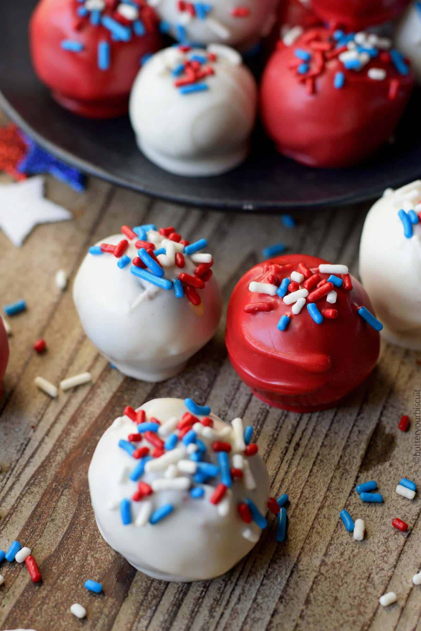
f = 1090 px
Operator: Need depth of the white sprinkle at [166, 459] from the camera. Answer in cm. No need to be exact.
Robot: That's 22 cm.
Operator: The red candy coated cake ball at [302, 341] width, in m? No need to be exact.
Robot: About 0.04 m across.
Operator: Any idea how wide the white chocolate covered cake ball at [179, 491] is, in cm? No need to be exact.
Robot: Close to 4 cm.
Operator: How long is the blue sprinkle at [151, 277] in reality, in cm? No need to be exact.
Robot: That's around 1 cm.
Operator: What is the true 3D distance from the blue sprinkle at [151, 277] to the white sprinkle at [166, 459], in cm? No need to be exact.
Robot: The distance is about 4 cm.
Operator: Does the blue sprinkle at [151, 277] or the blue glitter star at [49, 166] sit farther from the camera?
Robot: That would be the blue glitter star.
